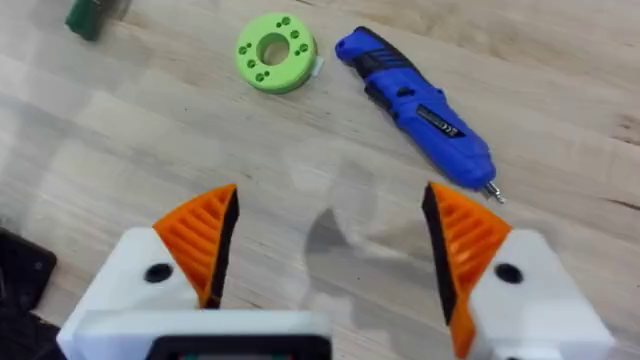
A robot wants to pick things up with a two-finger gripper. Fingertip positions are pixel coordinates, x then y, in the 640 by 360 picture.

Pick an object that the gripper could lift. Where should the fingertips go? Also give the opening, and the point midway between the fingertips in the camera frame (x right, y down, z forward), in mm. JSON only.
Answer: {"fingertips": [[385, 132], [440, 81]], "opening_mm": 76, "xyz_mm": [90, -69, 374]}

